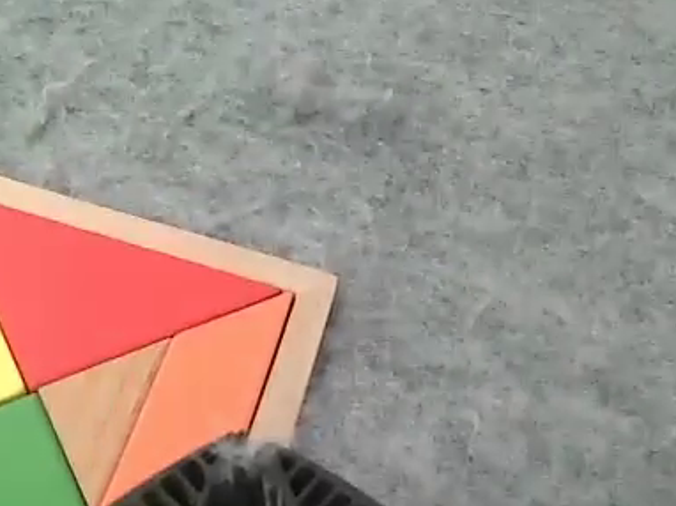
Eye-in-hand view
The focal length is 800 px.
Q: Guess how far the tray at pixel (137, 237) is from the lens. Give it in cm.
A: 22.6
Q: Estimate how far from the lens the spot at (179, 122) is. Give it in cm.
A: 25.8
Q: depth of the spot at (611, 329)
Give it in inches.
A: 9.3
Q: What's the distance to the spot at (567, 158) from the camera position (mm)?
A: 275
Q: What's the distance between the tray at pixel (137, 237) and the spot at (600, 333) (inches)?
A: 5.3
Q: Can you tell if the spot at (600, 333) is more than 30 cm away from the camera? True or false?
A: false
